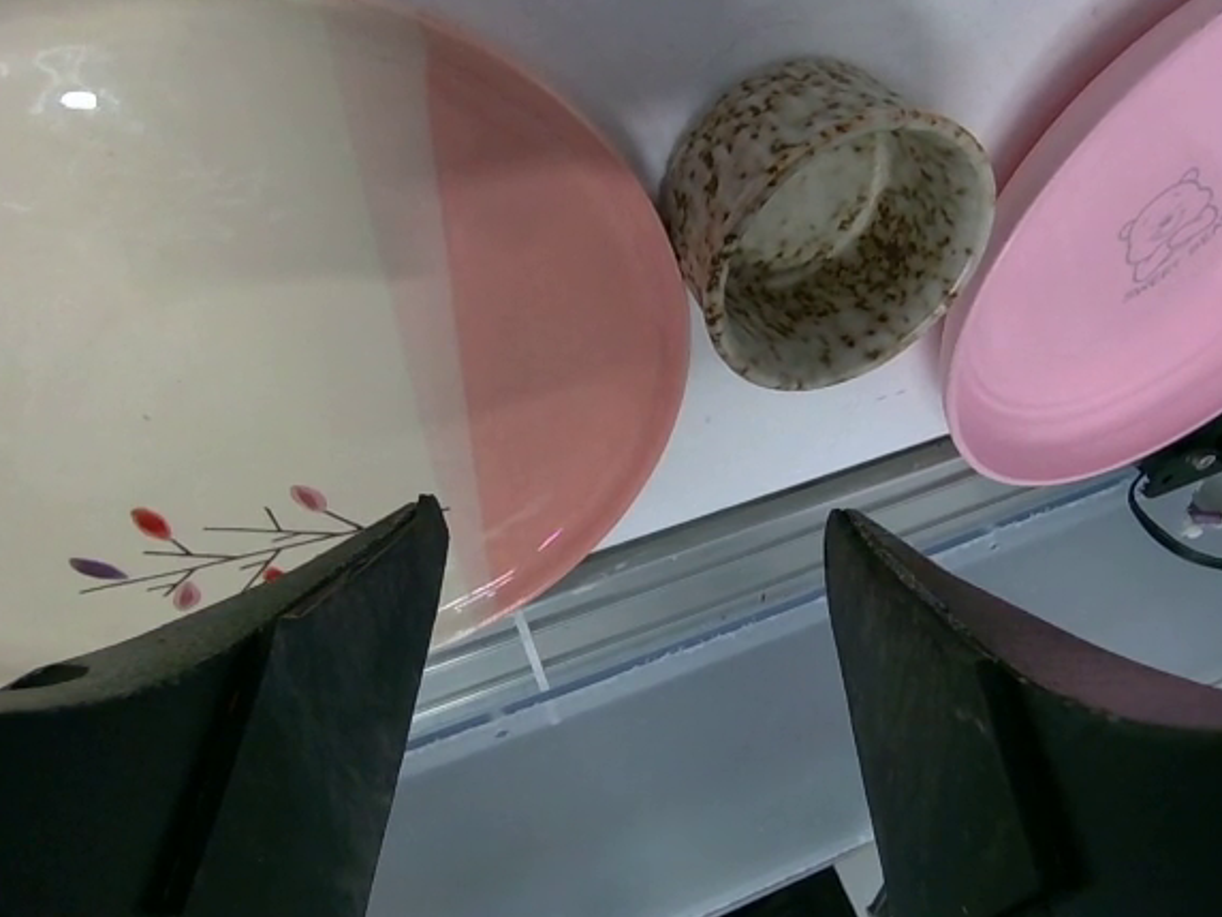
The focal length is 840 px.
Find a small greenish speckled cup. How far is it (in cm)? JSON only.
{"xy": [827, 204], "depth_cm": 21.5}
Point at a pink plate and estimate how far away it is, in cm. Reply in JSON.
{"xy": [1169, 261], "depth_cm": 29.4}
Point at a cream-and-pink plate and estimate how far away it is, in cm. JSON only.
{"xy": [319, 268], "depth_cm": 17.7}
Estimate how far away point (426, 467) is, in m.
0.226
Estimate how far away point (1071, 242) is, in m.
0.264
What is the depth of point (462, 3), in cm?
15.7
